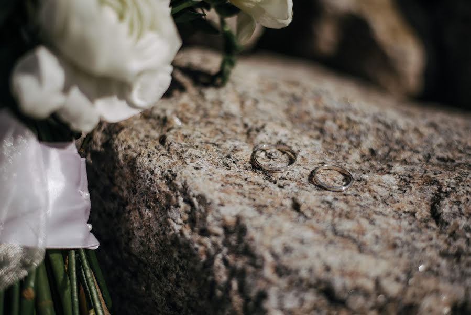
I'd like to know the width of the white flower petal @ (x=38, y=83). Report lengths in meters.
0.027 metres.
Ignore everything else; how wide is the green stem @ (x=227, y=54)? Report lengths in meters.
0.007 metres.
Report the point-to-point distance between the green stem @ (x=227, y=54) and the silver ring @ (x=279, y=148). Report lengths in meters.
0.069 metres.
